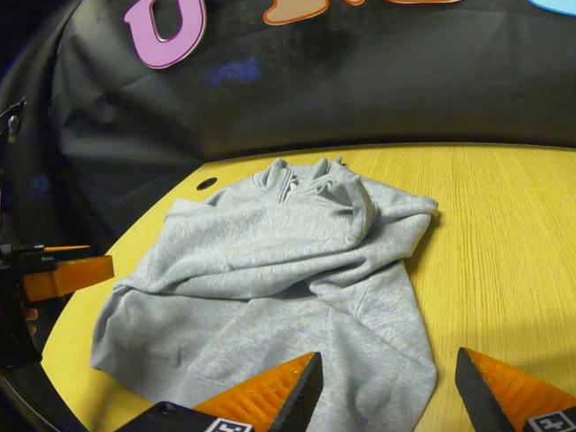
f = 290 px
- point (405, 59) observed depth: 0.421 meters.
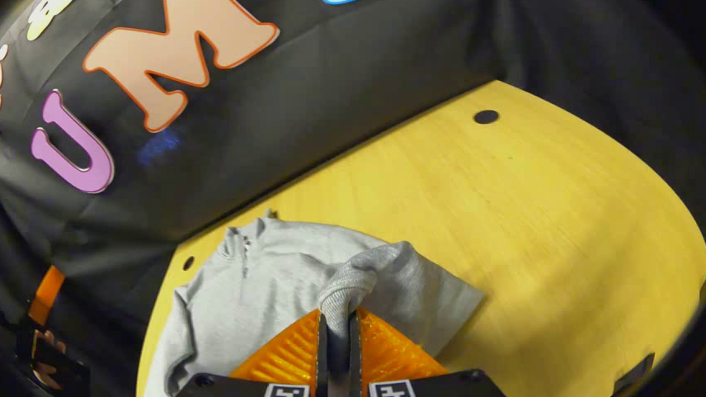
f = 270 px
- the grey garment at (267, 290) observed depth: 0.401 meters.
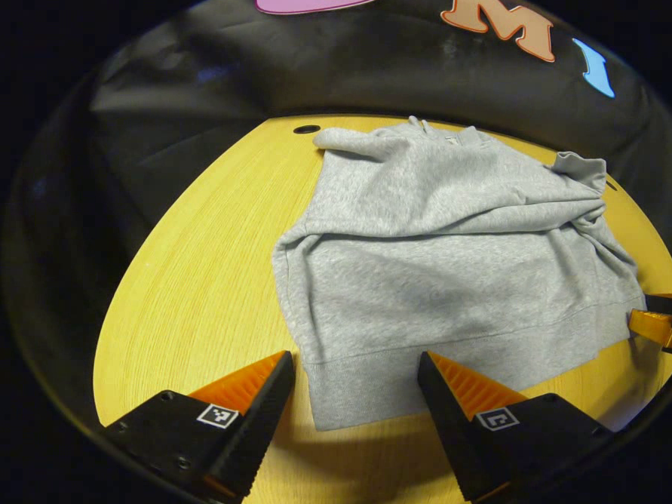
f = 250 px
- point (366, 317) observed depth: 0.153 meters.
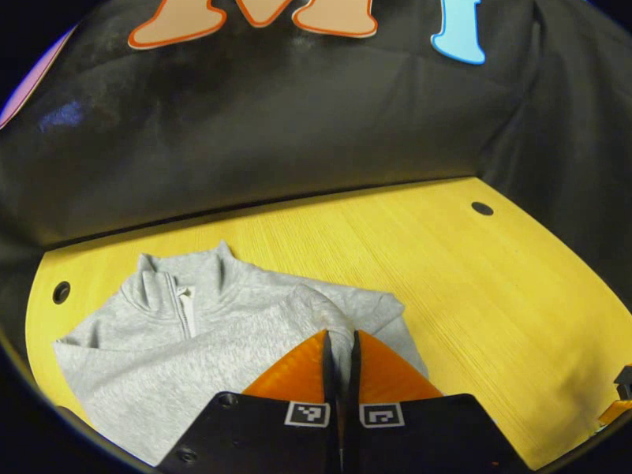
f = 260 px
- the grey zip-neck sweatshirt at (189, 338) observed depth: 0.219 meters.
